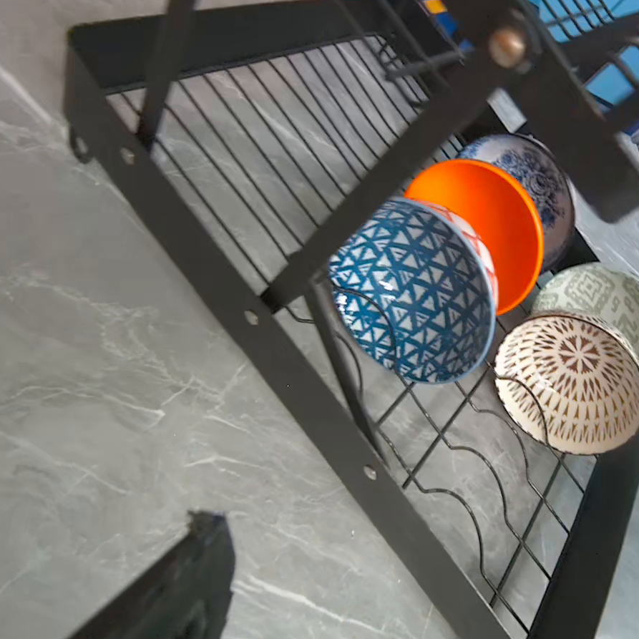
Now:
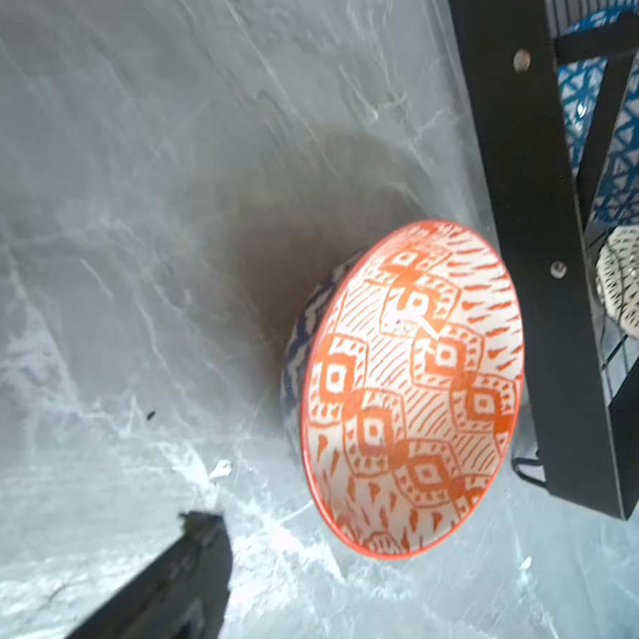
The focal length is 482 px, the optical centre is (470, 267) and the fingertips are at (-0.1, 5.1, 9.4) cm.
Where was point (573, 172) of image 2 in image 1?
[336, 394]
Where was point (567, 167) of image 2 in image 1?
[330, 392]
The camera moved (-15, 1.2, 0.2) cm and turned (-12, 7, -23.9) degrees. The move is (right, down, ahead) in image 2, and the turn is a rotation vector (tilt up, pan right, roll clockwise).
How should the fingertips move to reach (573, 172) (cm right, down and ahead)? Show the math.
Match in image 1: (336, 394)
Lens distortion: small
Corrected for the turn = (336, 394) rotated by (12, -7, 23.9) degrees = (254, 218)
Parallax in x = 254 - 573 = -319 px
Pixels from centre = 254 - 470 = -216 px
Depth = (focal length * move right - pixels from centre * move ahead) / parallax = (482 * (-15) - (-216) * 0.2) / (-319) = (-7230 - (-43.2)) / (-319) = -7186.8 / (-319) = 22.5 cm
Right of the camera ≈ 4.8 cm
Down from the camera ≈ -4.2 cm
Offset = (right, down, depth) - fingertips = (4.8, -4.2, 22.5) - (-0.1, 5.1, 9.4) = (4.9, -9.3, 13.1) cm
Would closing now pinch that exact spot? no
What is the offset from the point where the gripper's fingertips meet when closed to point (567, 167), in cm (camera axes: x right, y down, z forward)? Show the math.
Match in image 1: (330, 392)
Lens distortion: small
Corrected for the turn = (330, 392) rotated by (12, -7, 23.9) degrees = (249, 214)
Parallax in x = 249 - 567 = -318 px
Pixels from centre = 249 - 470 = -221 px
Depth = (focal length * move right - pixels from centre * move ahead) / parallax = (482 * (-15) - (-221) * 0.2) / (-318) = (-7230 - (-44.2)) / (-318) = -7185.8 / (-318) = 22.6 cm
Right of the camera ≈ 4.6 cm
Down from the camera ≈ -4.4 cm
Offset = (right, down, depth) - fingertips = (4.6, -4.4, 22.6) - (-0.1, 5.1, 9.4) = (4.7, -9.5, 13.2) cm
Would closing now pinch that exact spot? no
